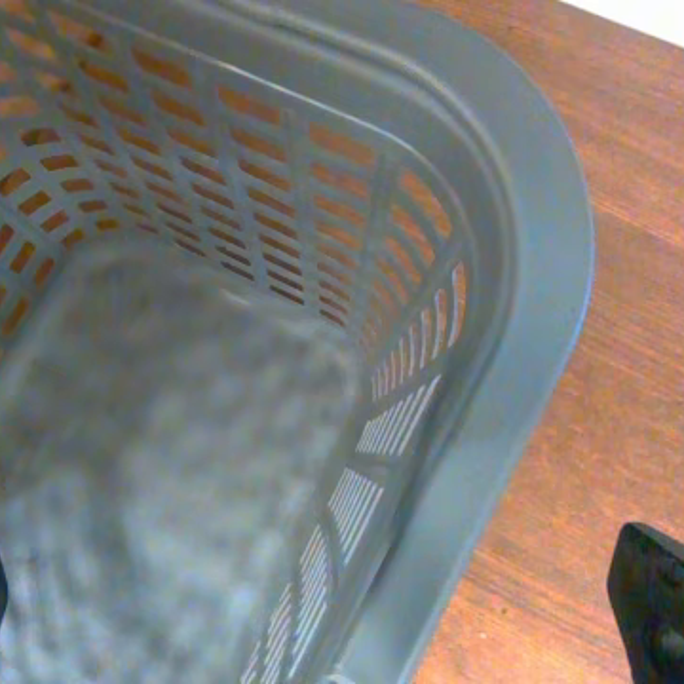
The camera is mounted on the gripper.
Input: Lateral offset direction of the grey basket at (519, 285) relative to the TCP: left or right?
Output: My answer: right.
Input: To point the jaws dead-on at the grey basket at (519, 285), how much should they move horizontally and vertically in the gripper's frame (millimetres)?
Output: It's 48 mm right and 22 mm up in the gripper's frame.
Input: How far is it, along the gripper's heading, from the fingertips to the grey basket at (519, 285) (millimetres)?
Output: The grey basket at (519, 285) is 61 mm ahead.
